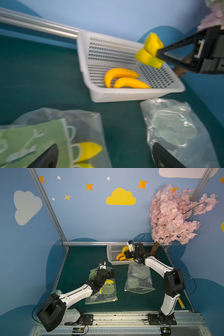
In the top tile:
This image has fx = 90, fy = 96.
Q1. How far does the bagged banana at pixel <89, 151> lie from the point of view of this shot? [cm] Number only.
A1. 17.6

Q2. distance camera the spot at <180, 96>
[cm] Number only.
A2. 47.5

Q3. Of the spot at <30, 37> and the spot at <181, 152>, which sits deeper in the scene?
A3. spot at <30, 37>

Q4. So how far away from us is the spot at <211, 134> in this picture? [cm] Number only.
A4. 39.1

Q5. Can you tell if the spot at <164, 117> is more than 50 cm away from the camera?
A5. No.

Q6. Compare the depth of the spot at <98, 56> and the spot at <19, 93>. Which is farther?
A6. spot at <98, 56>

Q7. Please give distance of the bagged banana at pixel <89, 151> from the spot at <30, 37>. [cm] Number only.
A7. 43.7

